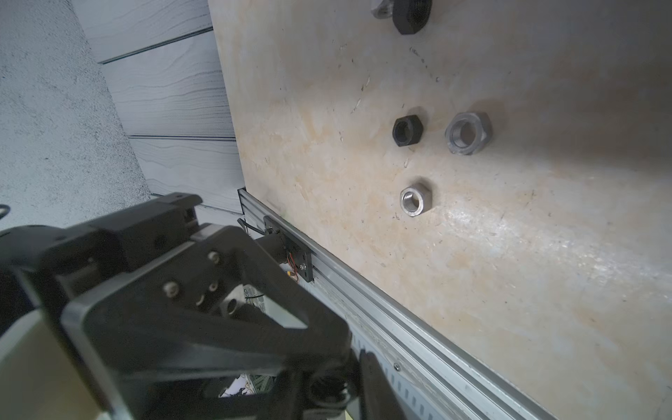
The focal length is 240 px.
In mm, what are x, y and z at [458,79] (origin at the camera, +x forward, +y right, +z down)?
(154, 84, -88)

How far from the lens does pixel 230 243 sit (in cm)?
11.2

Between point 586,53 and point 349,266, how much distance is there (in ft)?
0.919

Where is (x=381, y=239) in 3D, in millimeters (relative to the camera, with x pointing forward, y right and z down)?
(262, 56, 17)

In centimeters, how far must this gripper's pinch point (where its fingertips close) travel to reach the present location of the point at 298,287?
3.0

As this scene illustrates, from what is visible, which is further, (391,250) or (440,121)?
(391,250)

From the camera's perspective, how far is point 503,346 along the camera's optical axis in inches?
7.19

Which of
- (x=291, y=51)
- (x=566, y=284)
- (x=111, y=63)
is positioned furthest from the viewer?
(x=111, y=63)

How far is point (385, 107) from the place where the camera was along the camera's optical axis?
0.208m

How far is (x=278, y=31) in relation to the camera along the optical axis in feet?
1.015

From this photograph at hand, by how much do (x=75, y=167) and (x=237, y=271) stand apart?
0.797 m

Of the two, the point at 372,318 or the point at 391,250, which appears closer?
the point at 391,250

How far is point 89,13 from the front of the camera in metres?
0.520

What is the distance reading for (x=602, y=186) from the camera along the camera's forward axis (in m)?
0.116

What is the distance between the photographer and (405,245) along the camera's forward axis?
235 millimetres

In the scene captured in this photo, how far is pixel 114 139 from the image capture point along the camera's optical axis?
0.637 meters

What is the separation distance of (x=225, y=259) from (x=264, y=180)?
43.6cm

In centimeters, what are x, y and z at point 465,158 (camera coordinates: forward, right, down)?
(16.5, 9.4, -4.2)

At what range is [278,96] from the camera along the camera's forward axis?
35.9 centimetres

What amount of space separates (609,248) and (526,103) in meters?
0.082

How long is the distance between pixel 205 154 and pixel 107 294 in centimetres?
66.7

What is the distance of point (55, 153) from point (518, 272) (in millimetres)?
921

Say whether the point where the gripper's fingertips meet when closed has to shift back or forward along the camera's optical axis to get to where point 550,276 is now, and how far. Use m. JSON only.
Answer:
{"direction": "forward", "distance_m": 0.049}

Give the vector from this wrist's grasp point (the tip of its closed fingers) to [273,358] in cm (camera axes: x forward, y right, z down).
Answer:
(-1.8, -2.0, -0.9)

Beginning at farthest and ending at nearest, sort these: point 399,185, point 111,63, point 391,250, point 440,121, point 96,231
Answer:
point 111,63, point 391,250, point 399,185, point 440,121, point 96,231

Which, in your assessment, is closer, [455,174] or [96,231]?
[96,231]

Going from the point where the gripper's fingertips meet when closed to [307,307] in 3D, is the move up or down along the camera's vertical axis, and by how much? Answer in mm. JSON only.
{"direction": "up", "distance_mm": 19}
